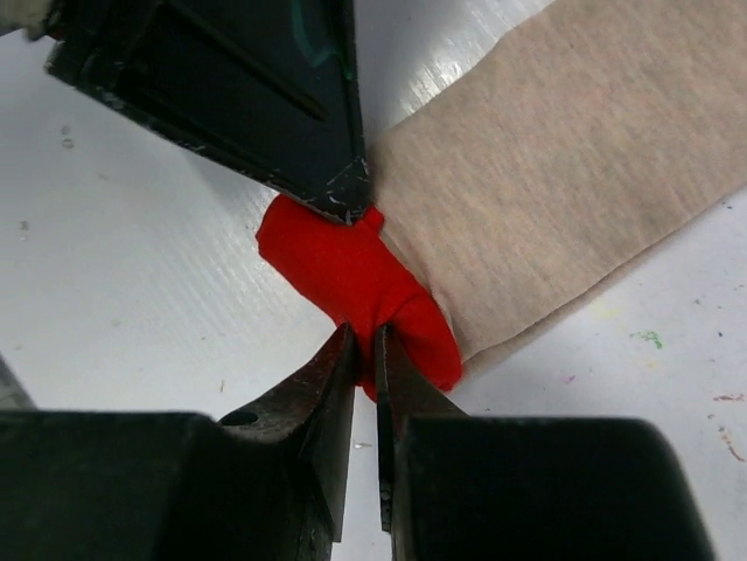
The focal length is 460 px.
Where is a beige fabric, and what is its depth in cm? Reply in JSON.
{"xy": [595, 131], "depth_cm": 14.5}
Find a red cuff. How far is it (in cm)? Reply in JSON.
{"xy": [339, 265], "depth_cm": 14.1}
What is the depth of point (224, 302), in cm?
17.3
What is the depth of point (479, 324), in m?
0.153
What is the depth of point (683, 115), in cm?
14.1
